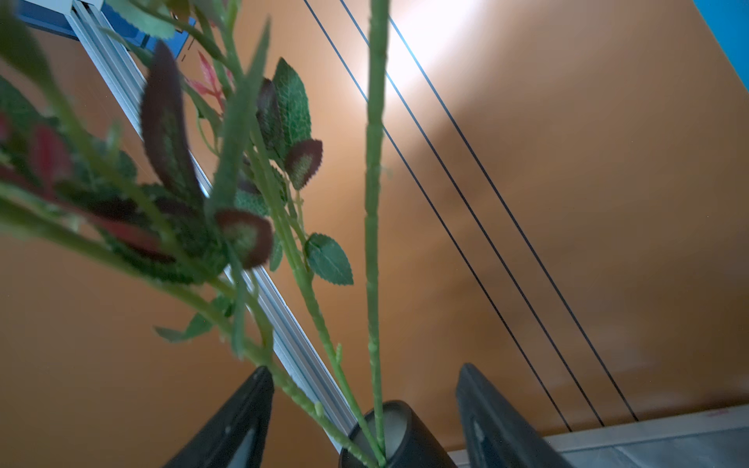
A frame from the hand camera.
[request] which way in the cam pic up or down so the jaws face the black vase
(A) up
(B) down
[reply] (B) down
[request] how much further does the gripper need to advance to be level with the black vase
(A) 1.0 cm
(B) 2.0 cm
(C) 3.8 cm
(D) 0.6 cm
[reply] (C) 3.8 cm
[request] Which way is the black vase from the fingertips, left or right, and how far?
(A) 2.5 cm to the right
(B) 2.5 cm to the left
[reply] (A) 2.5 cm to the right
